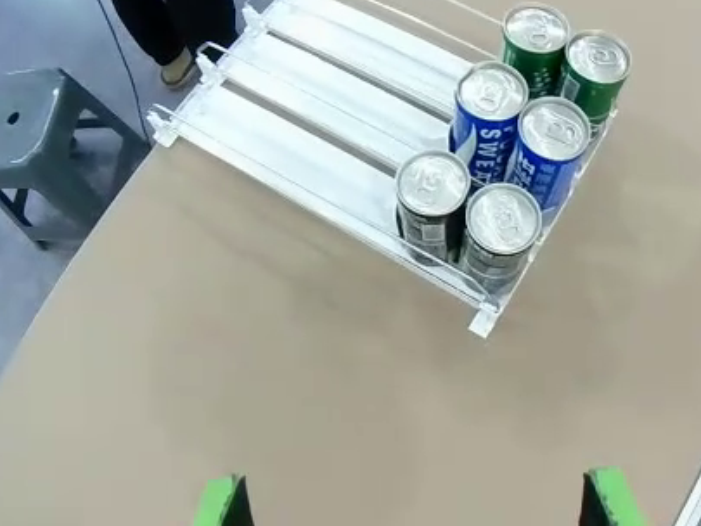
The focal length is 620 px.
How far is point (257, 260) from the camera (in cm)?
54.3
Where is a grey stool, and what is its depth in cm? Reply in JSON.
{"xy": [21, 142], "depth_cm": 112.2}
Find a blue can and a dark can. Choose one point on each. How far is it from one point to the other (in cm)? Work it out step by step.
Blue can: pixel (490, 96), depth ≈ 42.8 cm
Dark can: pixel (502, 211), depth ≈ 42.1 cm
Offset across the image ≈ 8.5 cm
Depth offset = 42.8 - 42.1 = 0.7 cm
Distance = √(offset across the image² + depth offset²) = √(8.5² + 0.7²) = 8.5 cm
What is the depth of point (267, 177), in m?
0.560
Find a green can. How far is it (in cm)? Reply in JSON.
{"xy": [537, 30], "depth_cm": 44.5}
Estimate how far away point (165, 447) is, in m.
0.496
